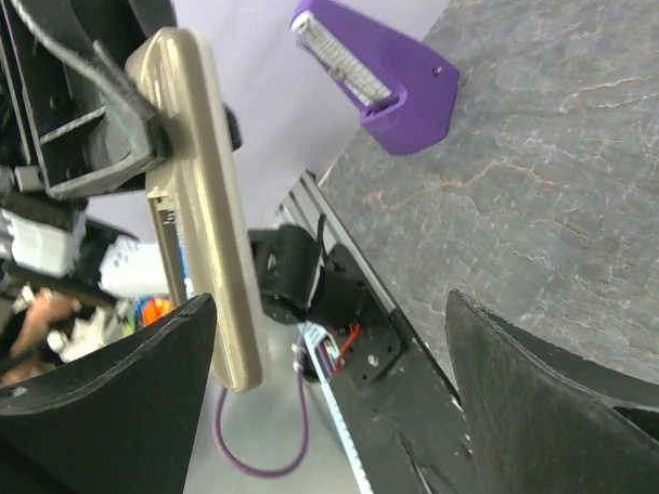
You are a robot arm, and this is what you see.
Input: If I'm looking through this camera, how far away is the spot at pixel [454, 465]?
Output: Around 36.3 cm.
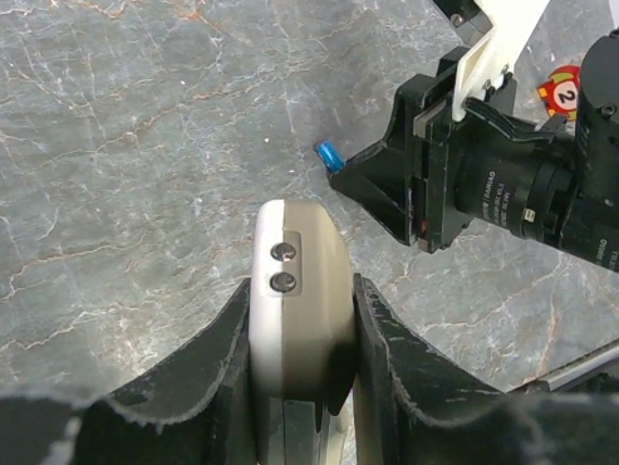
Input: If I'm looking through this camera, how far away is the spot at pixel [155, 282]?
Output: Around 29.3 cm.
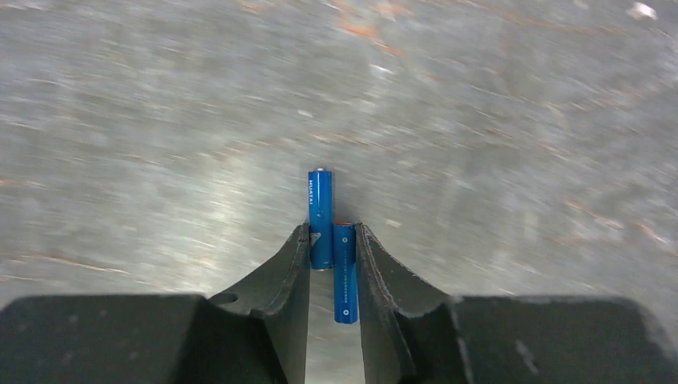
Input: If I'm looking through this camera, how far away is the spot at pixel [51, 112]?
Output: Around 14.7 cm.
